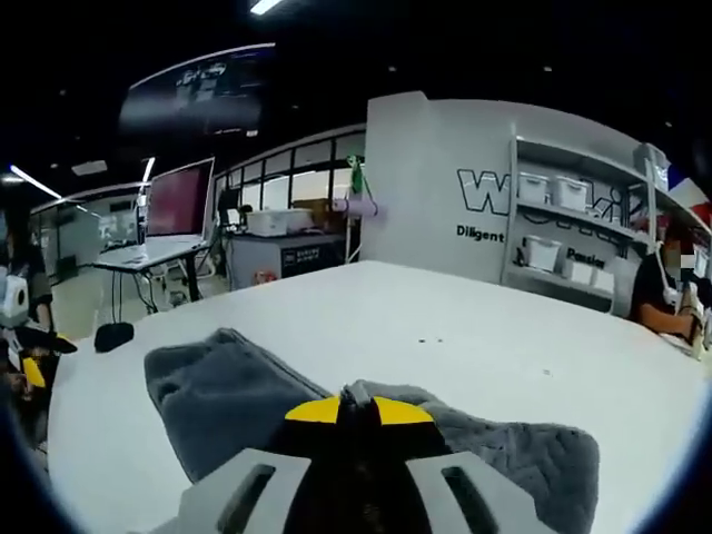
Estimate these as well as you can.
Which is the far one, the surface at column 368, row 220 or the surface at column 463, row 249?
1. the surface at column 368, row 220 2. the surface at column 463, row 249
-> 1. the surface at column 368, row 220
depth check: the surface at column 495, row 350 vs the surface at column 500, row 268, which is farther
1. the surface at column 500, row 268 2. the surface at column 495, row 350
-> 1. the surface at column 500, row 268
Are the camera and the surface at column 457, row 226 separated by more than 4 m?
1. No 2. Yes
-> 1. No
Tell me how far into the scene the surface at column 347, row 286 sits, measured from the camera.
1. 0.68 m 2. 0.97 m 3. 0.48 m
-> 1. 0.68 m
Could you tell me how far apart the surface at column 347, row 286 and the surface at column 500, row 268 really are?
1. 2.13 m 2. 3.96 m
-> 1. 2.13 m
